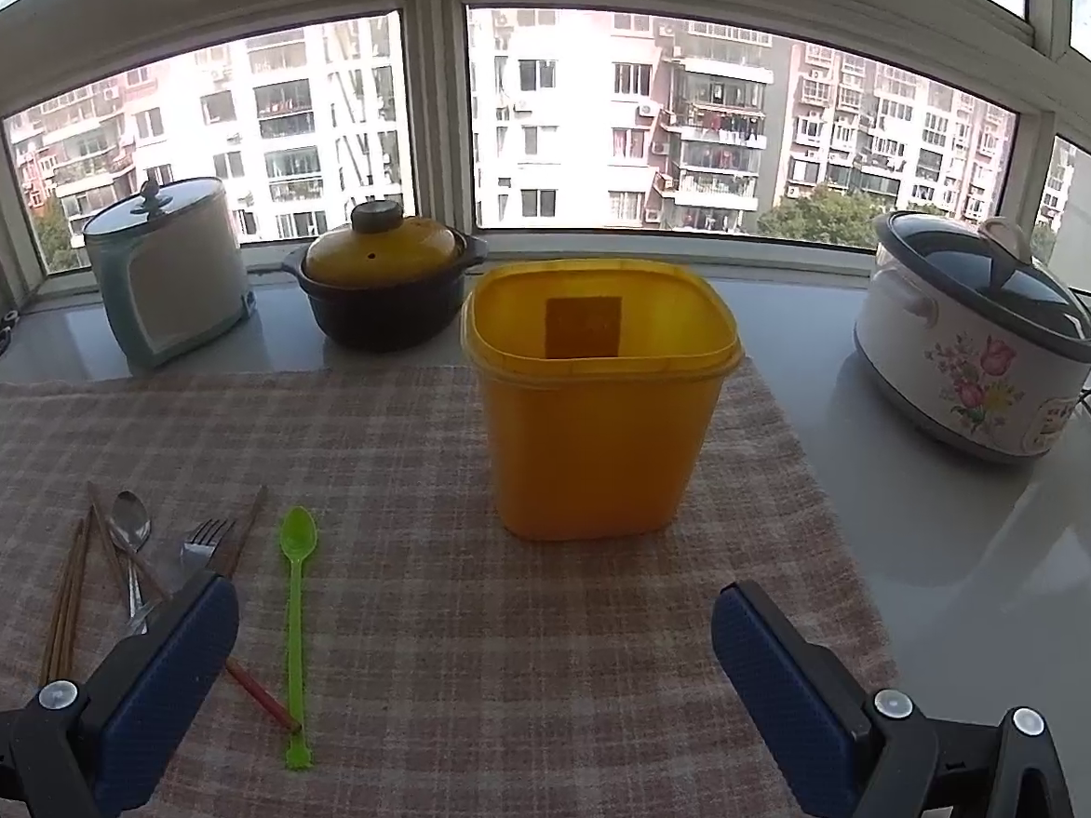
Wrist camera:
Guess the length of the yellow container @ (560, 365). close to 17.1 cm
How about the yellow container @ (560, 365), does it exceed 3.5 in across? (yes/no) Yes
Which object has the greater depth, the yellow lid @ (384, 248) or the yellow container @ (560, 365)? Probably the yellow lid.
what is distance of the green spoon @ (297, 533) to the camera Estimated at 35.7 cm.
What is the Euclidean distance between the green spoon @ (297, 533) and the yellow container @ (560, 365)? Around 21.0 cm, point to point.
